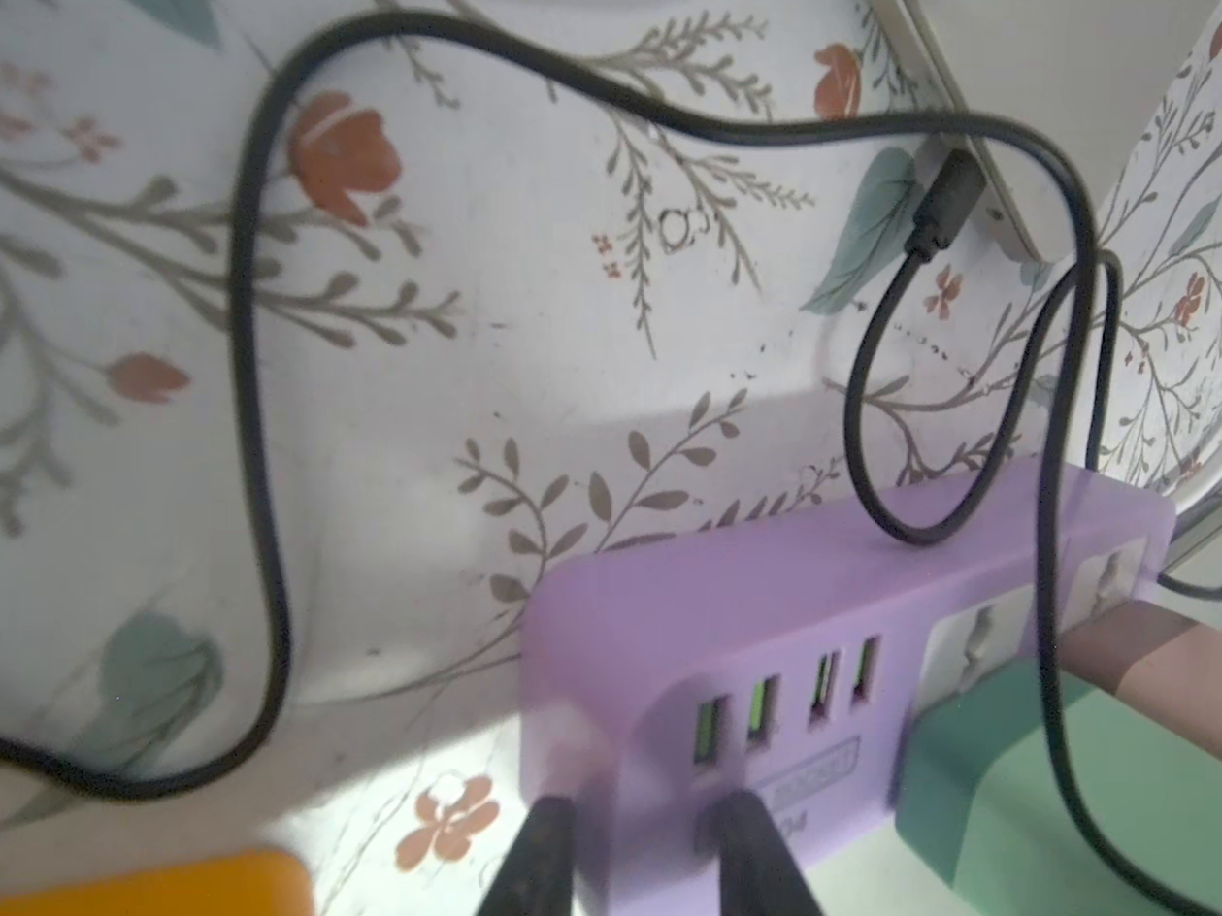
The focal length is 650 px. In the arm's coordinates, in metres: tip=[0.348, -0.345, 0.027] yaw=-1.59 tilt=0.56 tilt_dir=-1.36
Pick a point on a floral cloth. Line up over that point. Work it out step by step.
Floral cloth: pixel (567, 300)
Where the gripper would land: (664, 827)
Error right in the image ≈ -0.001 m
Error up in the image ≈ 0.069 m
Image right, in the arm's axes = (cos(yaw), sin(yaw)) = (cos(-1.59), sin(-1.59)) = (-0.019, -1.000)
Image up, in the arm's axes = (-sin(yaw), cos(yaw)) = (1.000, -0.019)
Move = error right · image right + error up · image up = -0.001 · (-0.019, -1.000) + 0.069 · (1.000, -0.019) = (0.069, 0.000) m
New position = tip + move = (0.348, -0.345) + (0.069, 0.000) = (0.417, -0.345) m
Length of the move = √(0.069² + 0.000²) = 0.069 m
Already lined up (within 0.02 m)? 0.069 ≥ 0.02, so no
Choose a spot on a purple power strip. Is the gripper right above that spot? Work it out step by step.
Purple power strip: pixel (664, 627)
Where the gripper would land: (664, 827)
Error right in the image ≈ 0.002 m
Error up in the image ≈ 0.029 m
Image right, in the arm's axes = (cos(yaw), sin(yaw)) = (cos(-1.59), sin(-1.59)) = (-0.019, -1.000)
Image up, in the arm's axes = (-sin(yaw), cos(yaw)) = (1.000, -0.019)
Move = error right · image right + error up · image up = 0.002 · (-0.019, -1.000) + 0.029 · (1.000, -0.019) = (0.029, -0.003) m
New position = tip + move = (0.348, -0.345) + (0.029, -0.003) = (0.377, -0.348) m
Length of the move = √(0.029² + (-0.003)²) = 0.029 m
Lined up (within 0.02 m)? 0.029 ≥ 0.02, so no
